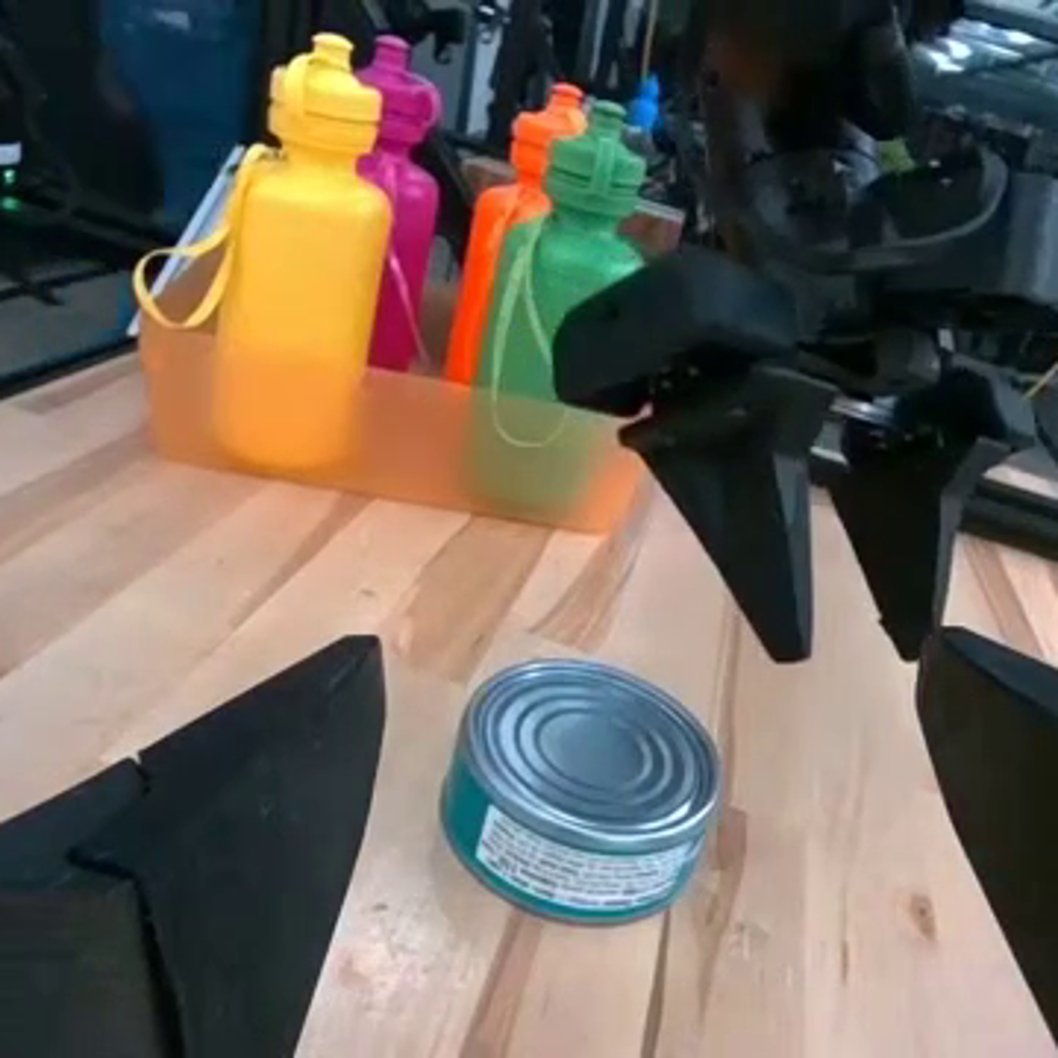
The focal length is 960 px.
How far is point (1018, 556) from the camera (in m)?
0.626
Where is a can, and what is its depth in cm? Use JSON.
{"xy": [586, 792], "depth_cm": 28.3}
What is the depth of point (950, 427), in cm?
32.9
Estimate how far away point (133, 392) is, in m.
0.516
